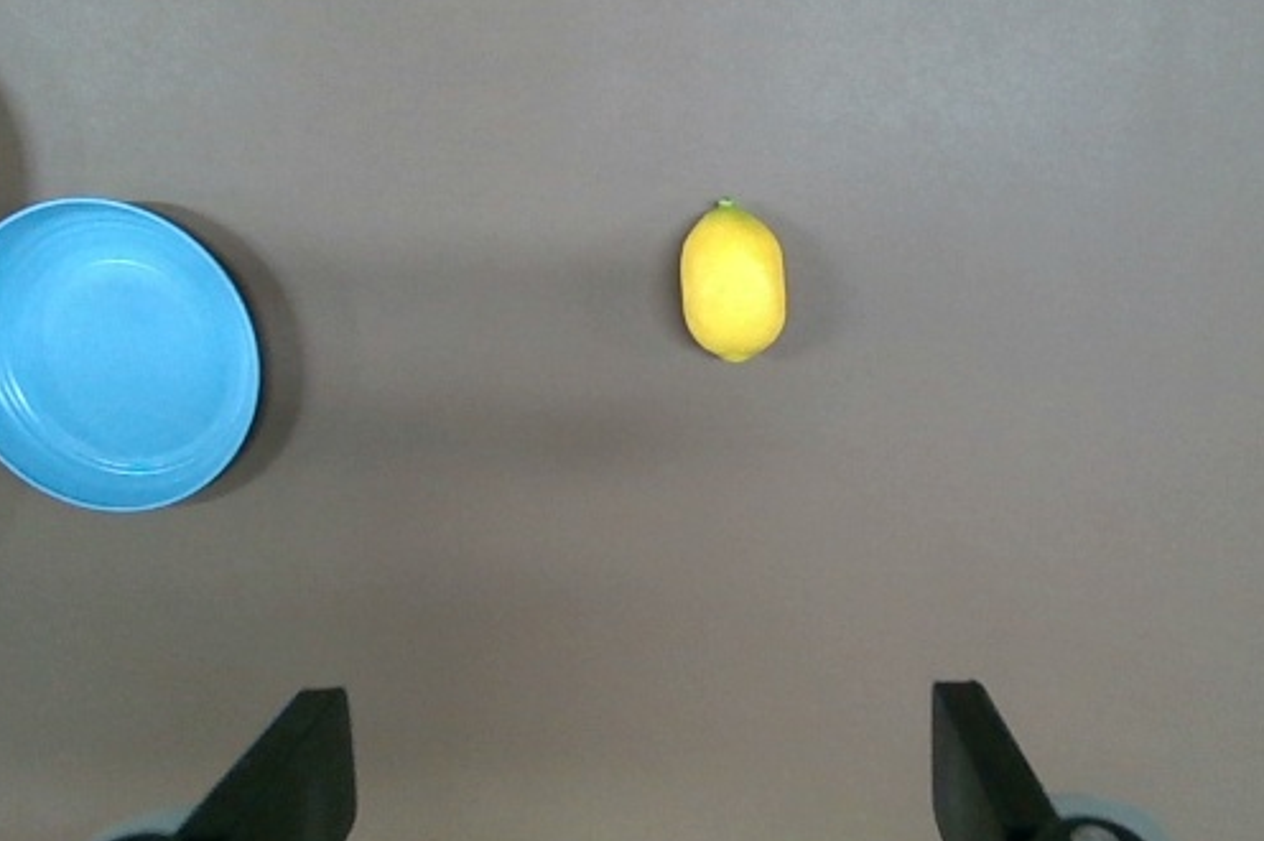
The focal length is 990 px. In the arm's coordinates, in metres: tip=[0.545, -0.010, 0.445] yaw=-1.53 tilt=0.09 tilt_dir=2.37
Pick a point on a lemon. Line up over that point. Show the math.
Lemon: at (735, 301)
Spot straight below the gripper: (730, 319)
Offset right in the image ≈ 0.003 m
Offset up in the image ≈ 0.011 m
Image right, in the arm's axes = (cos(yaw), sin(yaw)) = (cos(-1.53), sin(-1.53)) = (0.041, -0.999)
Image up, in the arm's axes = (-sin(yaw), cos(yaw)) = (0.999, 0.041)
Move = offset right × image right + offset up × image up = 0.003 × (0.041, -0.999) + 0.011 × (0.999, 0.041) = (0.011, -0.003) m
New position = tip + move = (0.545, -0.010) + (0.011, -0.003) = (0.556, -0.013) m
Length of the move = √(0.011² + (-0.003)²) = 0.011 m
Lined up before the move (within 0.02 m)? 0.011 < 0.02, so yes
